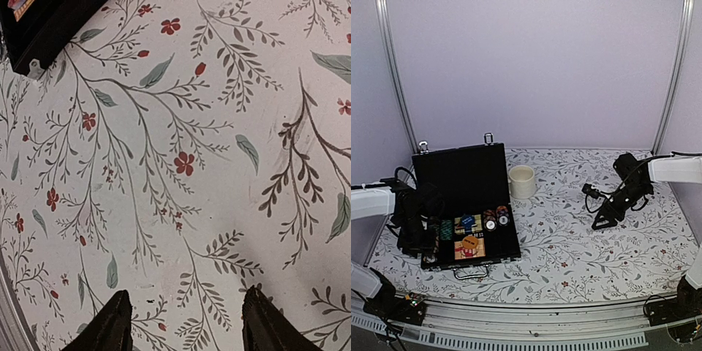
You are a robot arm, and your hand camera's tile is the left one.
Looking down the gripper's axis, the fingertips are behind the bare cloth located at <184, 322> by 2.6 centimetres.
